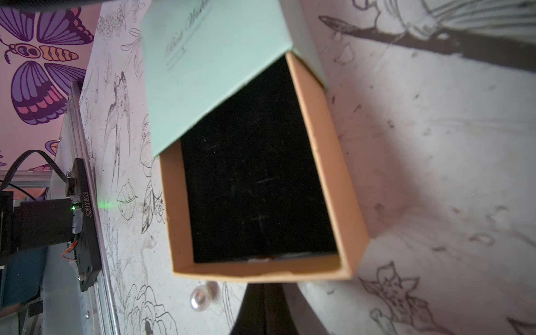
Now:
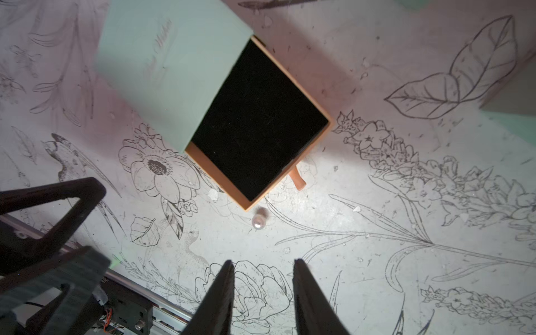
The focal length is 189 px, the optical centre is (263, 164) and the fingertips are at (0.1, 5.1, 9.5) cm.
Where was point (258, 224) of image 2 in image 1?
[196, 303]
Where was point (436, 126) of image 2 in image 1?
out of view
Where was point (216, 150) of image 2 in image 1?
[193, 171]
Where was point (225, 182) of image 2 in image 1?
[178, 215]
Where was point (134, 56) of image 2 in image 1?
[170, 24]
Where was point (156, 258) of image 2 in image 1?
[122, 232]
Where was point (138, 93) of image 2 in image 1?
[151, 65]
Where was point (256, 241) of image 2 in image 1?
[191, 315]
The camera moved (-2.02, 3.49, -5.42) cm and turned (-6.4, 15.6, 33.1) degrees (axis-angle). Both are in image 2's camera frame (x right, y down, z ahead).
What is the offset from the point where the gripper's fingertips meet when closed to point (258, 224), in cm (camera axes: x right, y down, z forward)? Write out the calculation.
In image 1: (196, 303)
Lens distortion: small
With the camera's turn undone = (196, 303) rotated by (6.4, -15.6, -33.1) degrees = (229, 310)
Shift in y = 310 - 224 = 86 px
Pixels from centre = 310 - 164 = 146 px
Depth = (focal length * move down - pixels from centre * move ahead) / shift = (189 * 3.49 - 146 * (-5.42)) / 86 = (659.61 - (-791.32)) / 86 = 1450.93 / 86 = 16.9 cm
Right of the camera ≈ -0.4 cm
Down from the camera ≈ 5.1 cm
Offset = (right, down, depth) - fingertips = (-0.4, 5.1, 16.9) - (0.1, 5.1, 9.5) = (-0.5, 0.0, 7.4) cm
Between the fingers? no
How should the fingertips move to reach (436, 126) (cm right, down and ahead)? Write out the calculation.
In image 1: out of view, so can't triangulate
Depth ≈ 12.3 cm
Right of the camera ≈ 11.4 cm
Down from the camera ≈ -2.3 cm
Offset = (right, down, depth) - fingertips = (11.4, -2.3, 12.3) - (0.1, 5.1, 9.5) = (11.3, -7.4, 2.8) cm
Between the fingers? no
